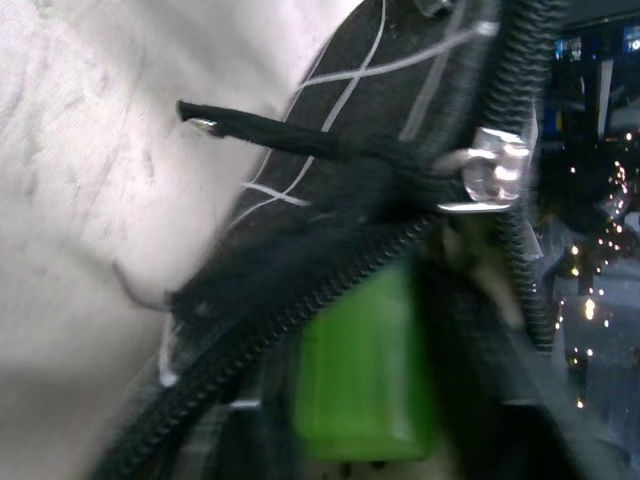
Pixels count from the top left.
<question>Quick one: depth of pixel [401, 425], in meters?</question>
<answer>Close to 0.073 meters.</answer>
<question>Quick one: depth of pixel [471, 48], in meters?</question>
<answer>Close to 0.061 meters.</answer>
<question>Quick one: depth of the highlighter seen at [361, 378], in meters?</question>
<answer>Close to 0.076 meters.</answer>
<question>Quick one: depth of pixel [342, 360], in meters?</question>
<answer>Close to 0.078 meters.</answer>
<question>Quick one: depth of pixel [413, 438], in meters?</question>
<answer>Close to 0.073 meters.</answer>
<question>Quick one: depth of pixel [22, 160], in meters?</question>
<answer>Close to 0.128 meters.</answer>
